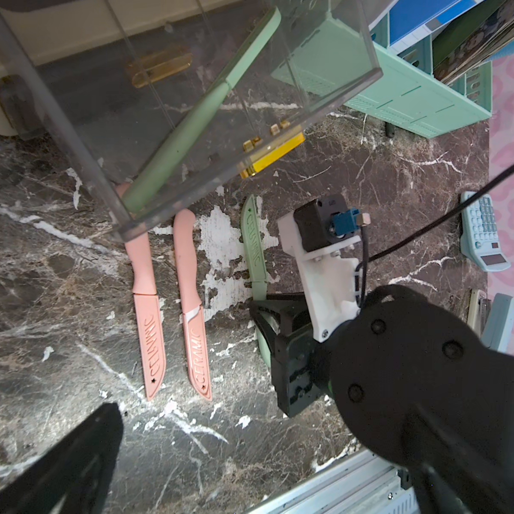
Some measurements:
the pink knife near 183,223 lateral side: left
